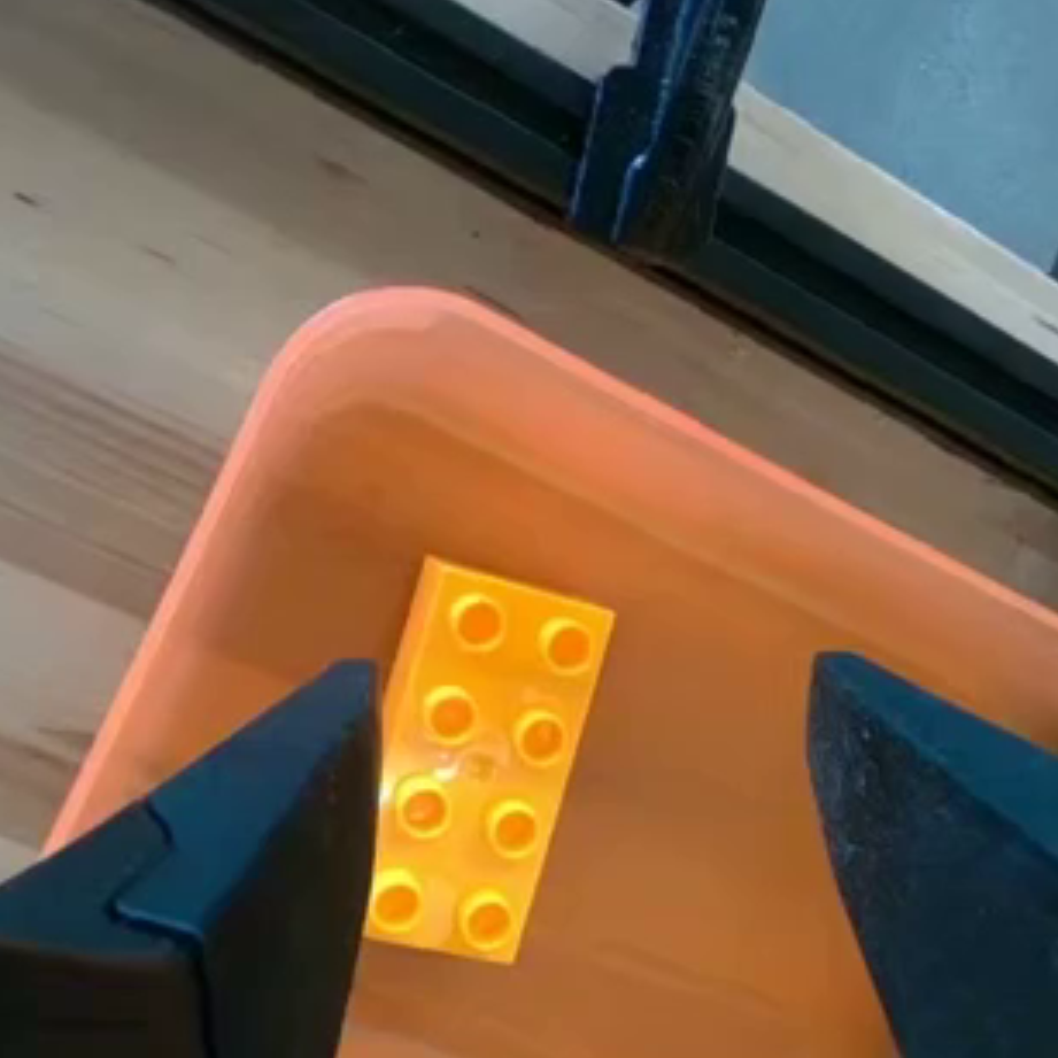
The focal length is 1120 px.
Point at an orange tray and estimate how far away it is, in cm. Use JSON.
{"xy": [756, 580], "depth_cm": 22.1}
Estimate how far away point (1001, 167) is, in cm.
122.7
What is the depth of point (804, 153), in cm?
21.8
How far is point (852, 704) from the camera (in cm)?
9.3
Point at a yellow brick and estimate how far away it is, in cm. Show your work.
Position in the image: (487, 759)
Opposite edges: (415, 944), (521, 584)
Apparent size = √((521 − 415)² + (944 − 584)²) = 375 px
Real size ≈ 6.3 cm
Depth = focal length × real size / apparent size = 1120 × 6.3 / 375 = 18.8 cm
